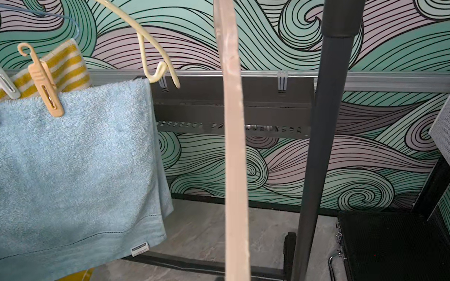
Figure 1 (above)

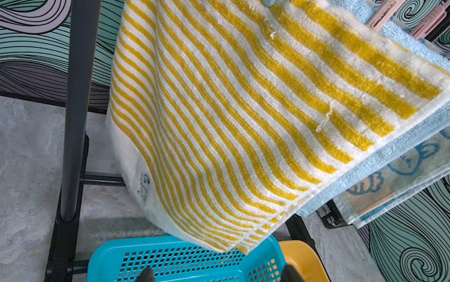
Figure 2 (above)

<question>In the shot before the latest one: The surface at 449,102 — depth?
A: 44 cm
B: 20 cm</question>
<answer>A: 44 cm</answer>
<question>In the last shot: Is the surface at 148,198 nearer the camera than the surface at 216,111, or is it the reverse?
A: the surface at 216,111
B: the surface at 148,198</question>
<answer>A: the surface at 216,111</answer>
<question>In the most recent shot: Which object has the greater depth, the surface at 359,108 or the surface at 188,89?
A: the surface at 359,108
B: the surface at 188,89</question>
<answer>B: the surface at 188,89</answer>
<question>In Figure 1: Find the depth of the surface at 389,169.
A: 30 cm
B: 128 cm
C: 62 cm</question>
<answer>C: 62 cm</answer>
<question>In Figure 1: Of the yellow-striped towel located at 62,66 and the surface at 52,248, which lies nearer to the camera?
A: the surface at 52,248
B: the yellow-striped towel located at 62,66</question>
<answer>B: the yellow-striped towel located at 62,66</answer>
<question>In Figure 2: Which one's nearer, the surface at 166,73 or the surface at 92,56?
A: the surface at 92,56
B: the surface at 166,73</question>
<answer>A: the surface at 92,56</answer>
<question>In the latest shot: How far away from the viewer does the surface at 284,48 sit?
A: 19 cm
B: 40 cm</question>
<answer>A: 19 cm</answer>
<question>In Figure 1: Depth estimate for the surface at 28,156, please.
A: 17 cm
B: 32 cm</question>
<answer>B: 32 cm</answer>
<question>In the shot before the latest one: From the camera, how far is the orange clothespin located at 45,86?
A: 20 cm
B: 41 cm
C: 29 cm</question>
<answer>C: 29 cm</answer>
